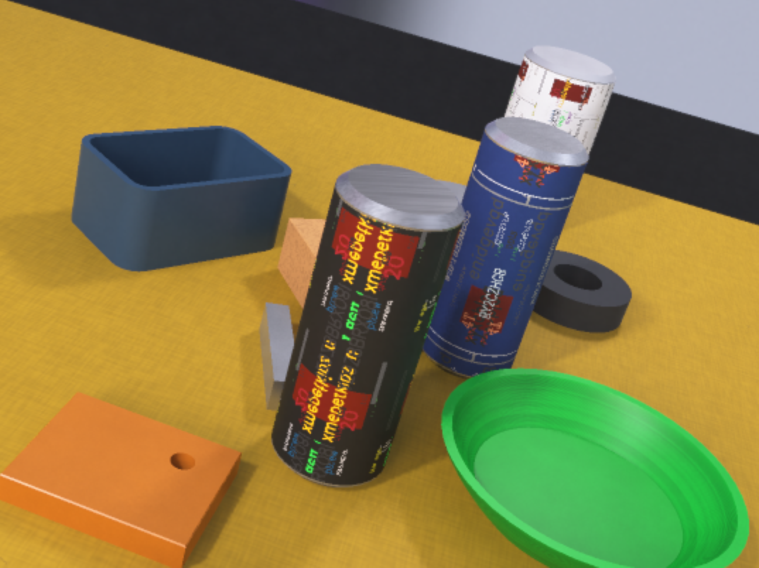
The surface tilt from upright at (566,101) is 0 deg.
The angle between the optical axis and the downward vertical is 63 deg.
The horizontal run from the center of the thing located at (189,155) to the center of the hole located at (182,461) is 22.6 cm.
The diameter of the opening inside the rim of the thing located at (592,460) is 13.0 cm.
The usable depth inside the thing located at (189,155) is 4.6 cm.
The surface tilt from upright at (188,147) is 0 deg.
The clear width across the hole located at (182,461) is 1.0 cm.
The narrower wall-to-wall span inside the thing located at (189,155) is 6.5 cm.
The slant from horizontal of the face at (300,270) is 90 deg.
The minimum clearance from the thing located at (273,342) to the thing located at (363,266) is 0.4 cm.
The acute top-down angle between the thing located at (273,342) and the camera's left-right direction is 81 deg.
